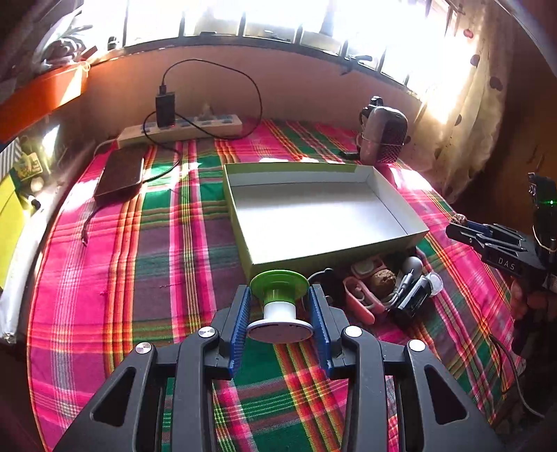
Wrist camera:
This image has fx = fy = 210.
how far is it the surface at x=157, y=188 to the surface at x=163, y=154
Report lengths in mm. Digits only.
106
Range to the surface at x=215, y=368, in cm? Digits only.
6.4
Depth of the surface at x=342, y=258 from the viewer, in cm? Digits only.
19.2
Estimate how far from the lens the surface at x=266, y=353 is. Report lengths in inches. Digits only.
5.7
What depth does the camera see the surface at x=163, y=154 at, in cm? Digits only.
31.2
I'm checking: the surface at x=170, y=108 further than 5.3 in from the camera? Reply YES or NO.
YES.
